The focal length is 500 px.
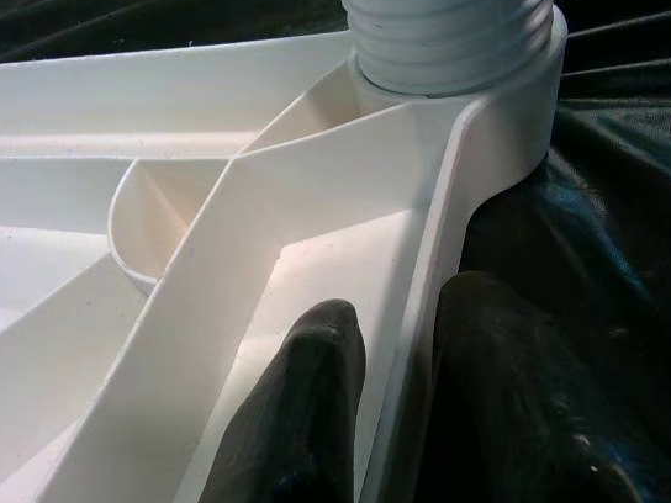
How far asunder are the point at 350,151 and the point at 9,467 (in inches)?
5.08

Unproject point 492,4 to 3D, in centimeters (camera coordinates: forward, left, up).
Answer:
(11.4, -3.6, 5.7)

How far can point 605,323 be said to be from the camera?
0.114m

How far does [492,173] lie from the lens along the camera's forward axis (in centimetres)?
14.2

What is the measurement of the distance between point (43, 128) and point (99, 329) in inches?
6.00

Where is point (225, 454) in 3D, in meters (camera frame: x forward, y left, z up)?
(0.064, 0.014, -0.026)

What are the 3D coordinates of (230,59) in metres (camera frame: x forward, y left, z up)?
(0.194, 0.040, 0.073)

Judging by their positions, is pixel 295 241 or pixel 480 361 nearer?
pixel 480 361

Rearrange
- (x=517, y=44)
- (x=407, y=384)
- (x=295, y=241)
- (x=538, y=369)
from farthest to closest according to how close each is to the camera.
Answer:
(x=295, y=241), (x=517, y=44), (x=407, y=384), (x=538, y=369)

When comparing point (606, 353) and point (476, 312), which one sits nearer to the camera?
point (476, 312)

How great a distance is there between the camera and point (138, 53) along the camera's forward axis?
0.208 meters

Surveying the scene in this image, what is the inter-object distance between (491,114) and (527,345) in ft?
0.267

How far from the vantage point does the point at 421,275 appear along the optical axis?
0.095m

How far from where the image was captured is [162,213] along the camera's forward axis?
163 mm

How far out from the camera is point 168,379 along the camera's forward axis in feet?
0.398

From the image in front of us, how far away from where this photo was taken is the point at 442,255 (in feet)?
0.335

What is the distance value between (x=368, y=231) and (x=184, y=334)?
62 mm

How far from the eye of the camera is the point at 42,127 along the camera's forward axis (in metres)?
0.254

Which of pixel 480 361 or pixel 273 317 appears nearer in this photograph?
pixel 480 361

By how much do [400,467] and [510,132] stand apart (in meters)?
0.096

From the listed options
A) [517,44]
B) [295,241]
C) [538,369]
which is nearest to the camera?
[538,369]

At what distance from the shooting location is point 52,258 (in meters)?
0.203

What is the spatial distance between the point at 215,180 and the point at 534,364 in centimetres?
12.0
